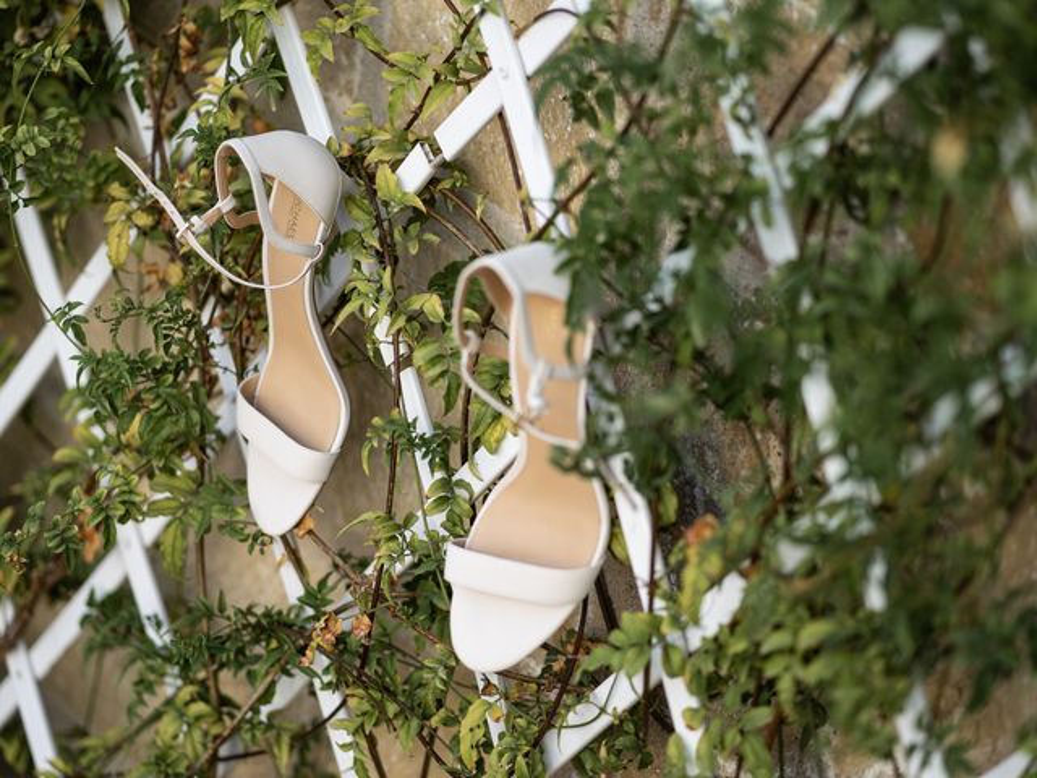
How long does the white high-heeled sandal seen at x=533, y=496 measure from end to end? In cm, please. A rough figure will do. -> 23
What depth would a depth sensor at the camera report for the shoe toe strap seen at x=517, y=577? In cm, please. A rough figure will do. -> 108
